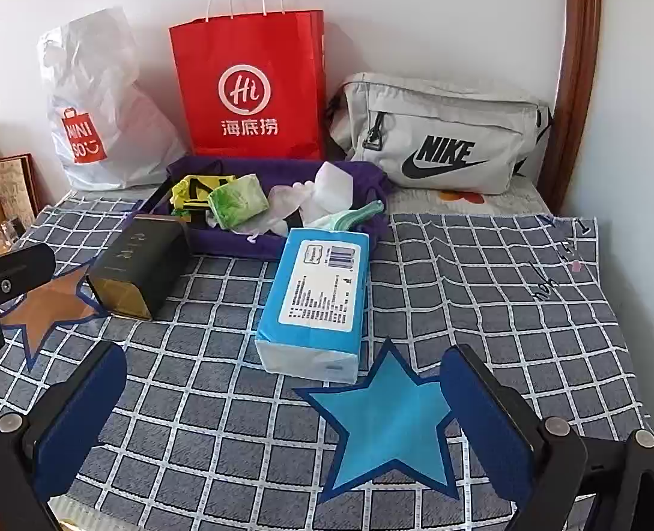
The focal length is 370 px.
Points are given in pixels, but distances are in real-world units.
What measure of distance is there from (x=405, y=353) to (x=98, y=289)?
1.121ft

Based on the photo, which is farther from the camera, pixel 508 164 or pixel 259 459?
pixel 508 164

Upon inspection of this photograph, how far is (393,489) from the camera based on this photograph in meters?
0.26

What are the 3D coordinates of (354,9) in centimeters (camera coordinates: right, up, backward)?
(6.1, 44.0, -53.0)

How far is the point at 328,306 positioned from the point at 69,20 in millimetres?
784

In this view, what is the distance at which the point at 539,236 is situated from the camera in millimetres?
500

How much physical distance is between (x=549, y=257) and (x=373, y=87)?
36.8 centimetres

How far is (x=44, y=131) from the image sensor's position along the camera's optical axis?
682 millimetres

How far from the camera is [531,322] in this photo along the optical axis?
380mm

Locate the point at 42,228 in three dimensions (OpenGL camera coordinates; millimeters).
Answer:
(-486, 56, -496)

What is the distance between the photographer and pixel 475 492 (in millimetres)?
250

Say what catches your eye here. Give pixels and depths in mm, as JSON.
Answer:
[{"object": "blue tissue pack", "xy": [314, 301], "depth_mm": 336}, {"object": "checked cloth", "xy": [215, 430], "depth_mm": 292}]

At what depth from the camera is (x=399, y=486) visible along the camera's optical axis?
0.26m

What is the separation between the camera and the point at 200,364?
13.69 inches

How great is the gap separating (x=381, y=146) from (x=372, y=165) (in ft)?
0.11

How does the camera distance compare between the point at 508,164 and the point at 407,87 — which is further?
the point at 508,164

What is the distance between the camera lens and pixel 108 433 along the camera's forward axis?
276 mm

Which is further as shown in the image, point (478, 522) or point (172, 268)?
point (172, 268)
